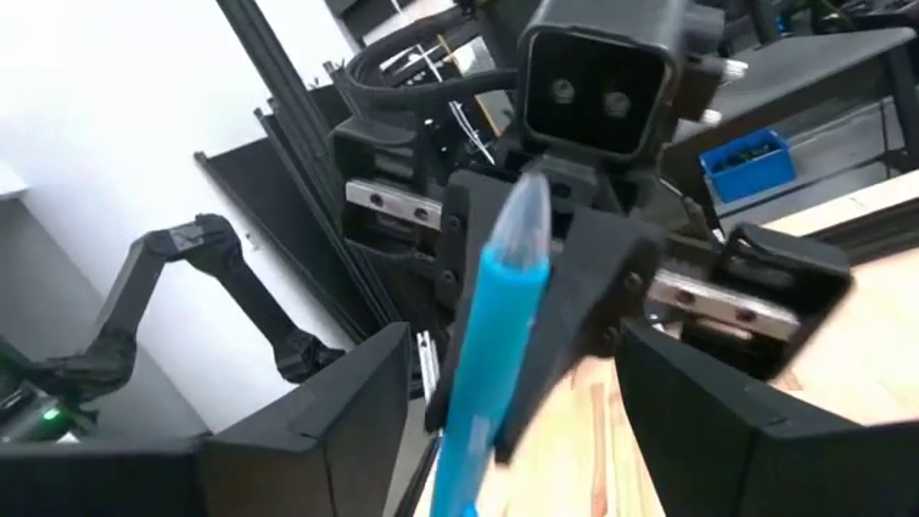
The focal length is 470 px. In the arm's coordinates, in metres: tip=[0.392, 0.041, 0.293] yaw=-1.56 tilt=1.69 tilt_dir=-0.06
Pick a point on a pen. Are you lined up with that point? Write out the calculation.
Pen: at (496, 338)
Going straight down, the gripper lands at: (524, 360)
Offset right in the image ~ -0.002 m
Offset up in the image ~ -0.013 m (measured parallel to the ground, though from here the point appears above the landing spot)
Image right, in the arm's axes = (cos(yaw), sin(yaw)) = (cos(-1.56), sin(-1.56)) = (0.011, -1.000)
Image up, in the arm's axes = (-sin(yaw), cos(yaw)) = (1.000, 0.011)
Move = offset right * image right + offset up * image up = -0.002 * (0.011, -1.000) + (-0.013) * (1.000, 0.011) = (-0.013, 0.002) m
Target = tip + move = (0.392, 0.041) + (-0.013, 0.002) = (0.379, 0.043) m
Length of the move = sqrt((-0.013)**2 + 0.002**2) = 0.013 m
Lined up (within 0.02 m)? 0.013 < 0.02, so yes
